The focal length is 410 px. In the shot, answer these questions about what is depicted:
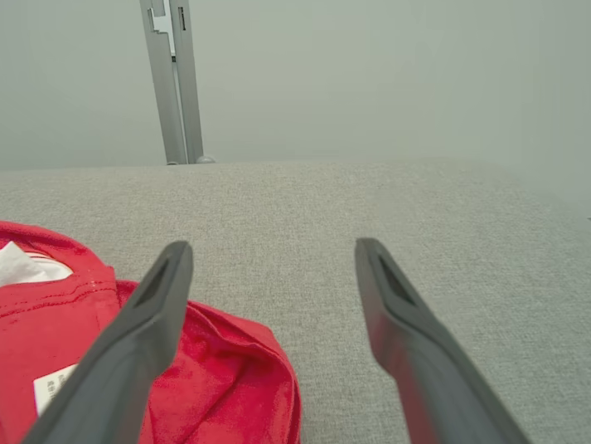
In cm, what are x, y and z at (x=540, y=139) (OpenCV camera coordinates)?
(48.7, -16.6, 85.0)

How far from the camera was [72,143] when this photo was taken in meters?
0.726

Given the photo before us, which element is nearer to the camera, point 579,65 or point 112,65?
point 112,65

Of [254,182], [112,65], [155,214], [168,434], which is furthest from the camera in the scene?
[112,65]

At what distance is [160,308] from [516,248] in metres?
0.334

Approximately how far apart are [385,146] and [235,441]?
719 mm

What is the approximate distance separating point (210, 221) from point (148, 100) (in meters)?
0.463

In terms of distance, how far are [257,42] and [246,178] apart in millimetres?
377

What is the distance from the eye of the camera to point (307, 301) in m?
0.272

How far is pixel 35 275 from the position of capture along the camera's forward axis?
0.218m

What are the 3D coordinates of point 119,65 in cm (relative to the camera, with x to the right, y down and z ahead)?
(-30.2, -27.0, 67.1)

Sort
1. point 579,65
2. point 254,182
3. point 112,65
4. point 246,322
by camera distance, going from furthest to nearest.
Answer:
1. point 579,65
2. point 112,65
3. point 254,182
4. point 246,322

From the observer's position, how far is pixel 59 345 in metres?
0.186

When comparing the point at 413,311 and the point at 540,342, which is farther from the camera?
the point at 540,342

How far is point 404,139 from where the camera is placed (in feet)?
2.693

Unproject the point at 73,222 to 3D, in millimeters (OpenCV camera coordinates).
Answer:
(-192, 1, 335)

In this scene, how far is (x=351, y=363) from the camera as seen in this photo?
23.6 centimetres

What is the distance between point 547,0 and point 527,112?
0.644ft

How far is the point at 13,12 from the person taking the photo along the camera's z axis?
60.4 centimetres

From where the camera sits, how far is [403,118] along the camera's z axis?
2.617 ft

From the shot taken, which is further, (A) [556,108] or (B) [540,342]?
(A) [556,108]

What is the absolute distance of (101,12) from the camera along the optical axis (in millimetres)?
627

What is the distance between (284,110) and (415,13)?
273 mm
